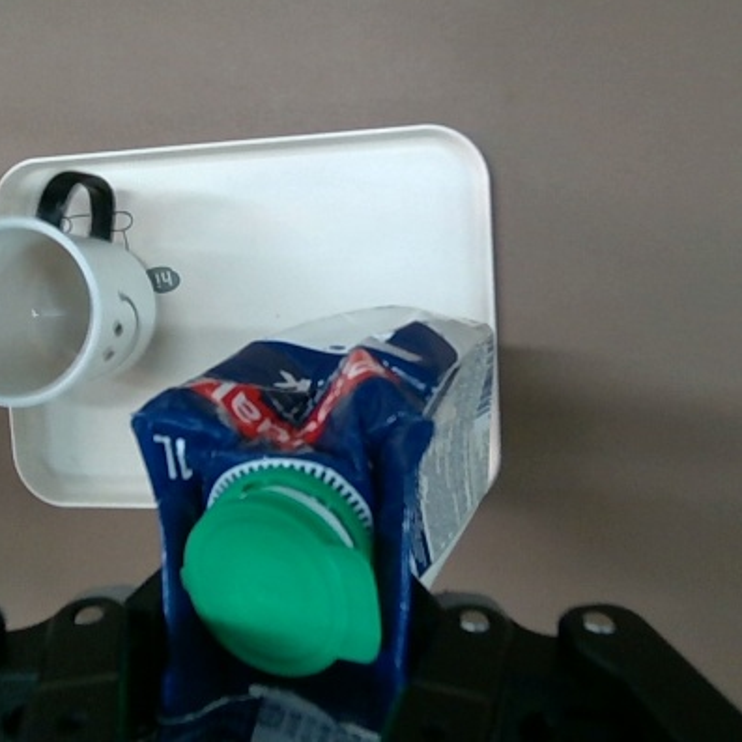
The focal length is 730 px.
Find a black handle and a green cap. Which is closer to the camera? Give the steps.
Black handle: at (101, 219), depth ≈ 43.5 cm
Green cap: at (279, 582), depth ≈ 11.4 cm
Compare the depths: 11.4 < 43.5
Closer to the camera: green cap
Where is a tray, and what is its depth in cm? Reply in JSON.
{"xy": [268, 236], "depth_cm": 43.3}
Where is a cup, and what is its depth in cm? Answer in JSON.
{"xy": [68, 307], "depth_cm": 44.5}
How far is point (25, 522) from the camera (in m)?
0.477
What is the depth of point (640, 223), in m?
0.397
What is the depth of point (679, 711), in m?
0.092
